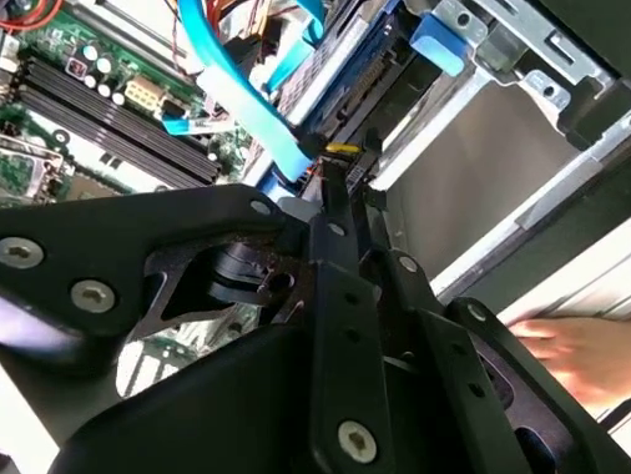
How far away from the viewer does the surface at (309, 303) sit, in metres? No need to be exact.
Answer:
I'd estimate 0.09 metres.
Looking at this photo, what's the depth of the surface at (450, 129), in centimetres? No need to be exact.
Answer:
Around 30 centimetres.
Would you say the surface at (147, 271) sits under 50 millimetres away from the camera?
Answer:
no
